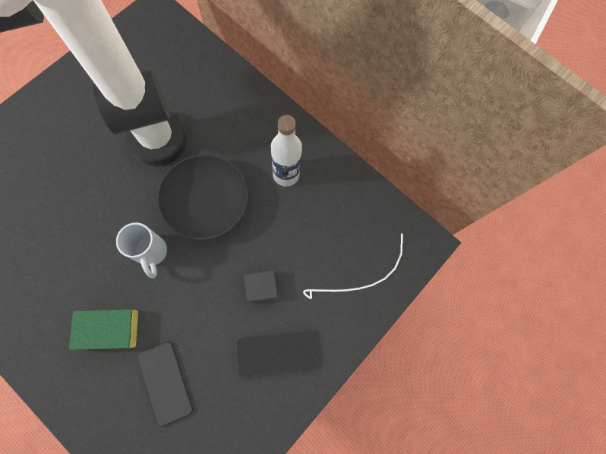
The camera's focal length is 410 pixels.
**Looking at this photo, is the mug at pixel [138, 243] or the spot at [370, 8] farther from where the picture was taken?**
the mug at pixel [138, 243]

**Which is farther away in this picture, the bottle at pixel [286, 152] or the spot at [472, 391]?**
the spot at [472, 391]

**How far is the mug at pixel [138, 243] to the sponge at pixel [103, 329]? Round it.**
roughly 0.18 m

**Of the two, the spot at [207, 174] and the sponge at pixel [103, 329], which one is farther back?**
the spot at [207, 174]

